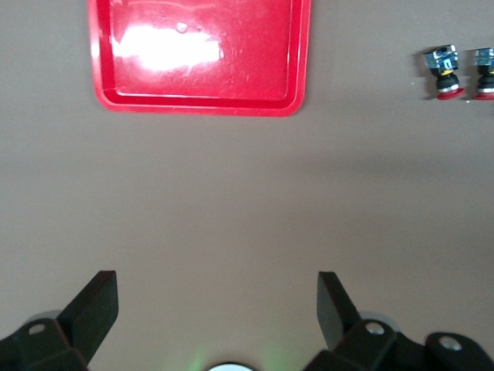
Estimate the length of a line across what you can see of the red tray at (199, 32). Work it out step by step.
True span ≈ 32.9 cm
Edge pixels: (90, 32), (308, 32)
Span in the image = 308 − 90 = 218 px
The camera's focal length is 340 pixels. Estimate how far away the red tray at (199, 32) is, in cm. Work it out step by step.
Distance from the camera = focal length × true span ÷ span in the image = 340 × 32.9 ÷ 218 = 51.3 cm
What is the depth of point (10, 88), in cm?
57.2
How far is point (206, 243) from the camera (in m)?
0.629
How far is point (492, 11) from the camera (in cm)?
51.2
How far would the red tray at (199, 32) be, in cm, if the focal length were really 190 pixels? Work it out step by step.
Distance from the camera = focal length × true span ÷ span in the image = 190 × 32.9 ÷ 218 = 28.7 cm
